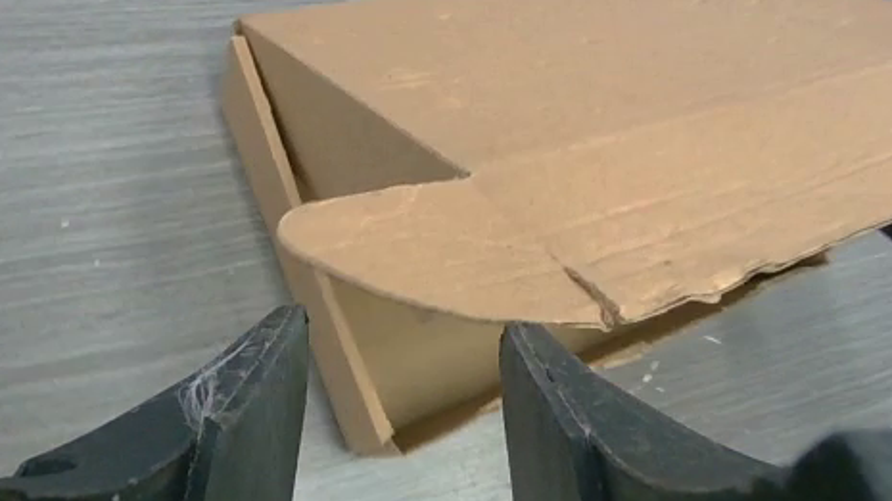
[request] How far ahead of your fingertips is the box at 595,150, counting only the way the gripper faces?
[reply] 6.0 centimetres along the approach axis.
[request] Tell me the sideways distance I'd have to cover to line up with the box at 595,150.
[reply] Roughly 5.1 centimetres to the right.
